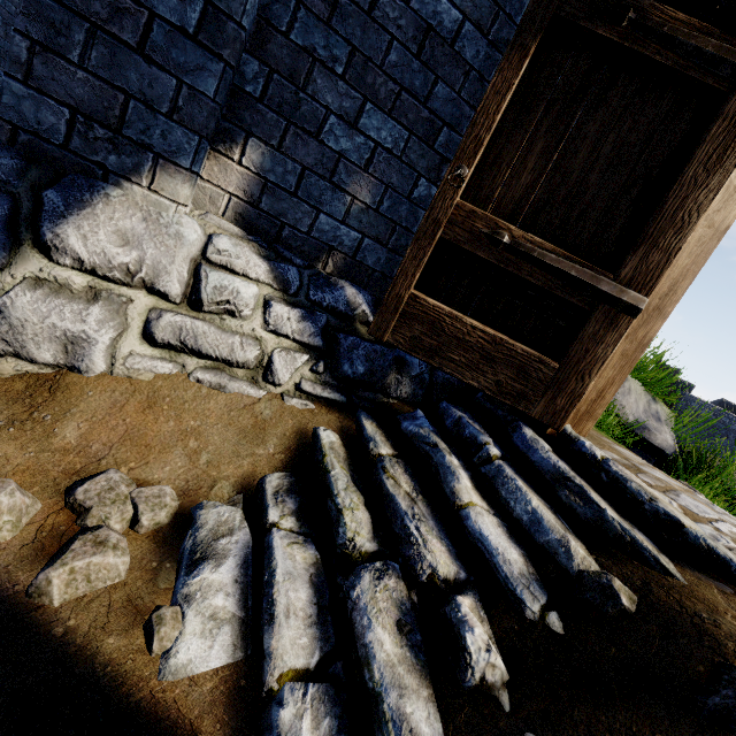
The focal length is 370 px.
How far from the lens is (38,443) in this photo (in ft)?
5.27

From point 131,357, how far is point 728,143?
3263mm

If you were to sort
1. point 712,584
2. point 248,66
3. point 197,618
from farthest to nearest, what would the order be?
1. point 248,66
2. point 712,584
3. point 197,618

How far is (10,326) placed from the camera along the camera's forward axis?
1672 millimetres

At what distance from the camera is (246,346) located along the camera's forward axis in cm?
219

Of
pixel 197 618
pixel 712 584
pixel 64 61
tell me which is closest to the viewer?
pixel 197 618

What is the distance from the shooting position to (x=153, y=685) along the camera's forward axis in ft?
3.62

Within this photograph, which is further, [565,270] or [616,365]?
[616,365]

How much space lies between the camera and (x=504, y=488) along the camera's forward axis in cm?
206

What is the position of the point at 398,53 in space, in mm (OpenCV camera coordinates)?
(195, -2015, 2357)

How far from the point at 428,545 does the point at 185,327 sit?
1666mm

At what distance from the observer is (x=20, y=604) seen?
1133 millimetres

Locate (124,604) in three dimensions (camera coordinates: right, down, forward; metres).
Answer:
(-0.84, 0.81, 1.27)

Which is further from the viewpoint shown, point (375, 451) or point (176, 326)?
point (375, 451)

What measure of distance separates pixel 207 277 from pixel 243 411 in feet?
2.59

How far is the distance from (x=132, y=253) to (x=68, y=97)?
2.46 ft

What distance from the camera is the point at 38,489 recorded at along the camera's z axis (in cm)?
147

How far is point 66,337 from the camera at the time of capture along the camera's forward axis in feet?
5.84

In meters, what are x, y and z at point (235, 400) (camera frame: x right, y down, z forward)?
(-0.79, 0.20, 2.20)

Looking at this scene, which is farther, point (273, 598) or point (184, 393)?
point (184, 393)

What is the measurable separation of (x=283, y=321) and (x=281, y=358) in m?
0.23

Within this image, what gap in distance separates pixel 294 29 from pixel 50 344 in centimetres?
219

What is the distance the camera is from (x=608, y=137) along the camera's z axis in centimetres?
201
